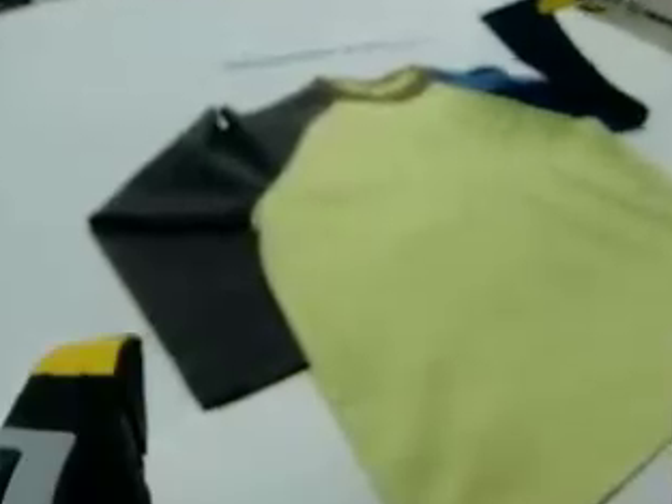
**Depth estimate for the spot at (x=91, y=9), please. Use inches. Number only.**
28

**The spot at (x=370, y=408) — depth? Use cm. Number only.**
22

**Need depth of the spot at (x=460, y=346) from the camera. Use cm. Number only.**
24

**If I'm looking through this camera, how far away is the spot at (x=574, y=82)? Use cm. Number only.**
40

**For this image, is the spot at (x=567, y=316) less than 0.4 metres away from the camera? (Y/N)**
Y

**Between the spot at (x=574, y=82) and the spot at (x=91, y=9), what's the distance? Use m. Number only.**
0.86

